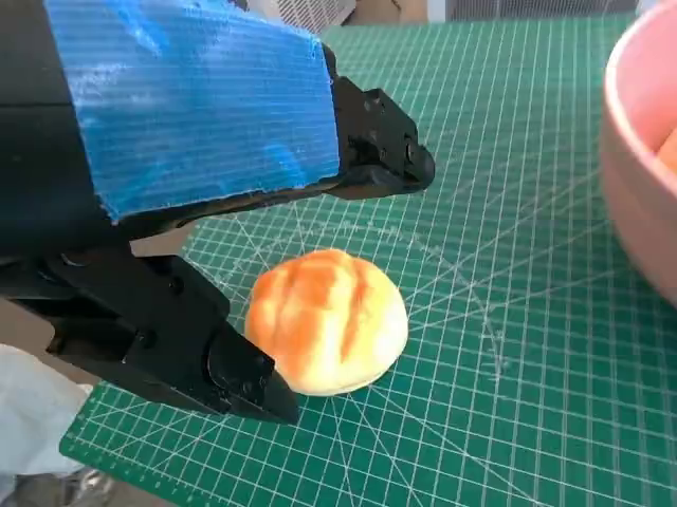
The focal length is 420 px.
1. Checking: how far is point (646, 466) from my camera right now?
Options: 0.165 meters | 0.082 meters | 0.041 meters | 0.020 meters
0.165 meters
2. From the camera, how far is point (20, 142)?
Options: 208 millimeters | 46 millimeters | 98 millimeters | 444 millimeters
46 millimeters
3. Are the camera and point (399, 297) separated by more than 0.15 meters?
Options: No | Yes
Yes
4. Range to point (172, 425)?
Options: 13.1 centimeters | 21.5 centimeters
21.5 centimeters
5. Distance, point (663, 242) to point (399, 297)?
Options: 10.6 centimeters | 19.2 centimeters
10.6 centimeters
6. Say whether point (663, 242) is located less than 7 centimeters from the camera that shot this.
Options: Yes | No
No
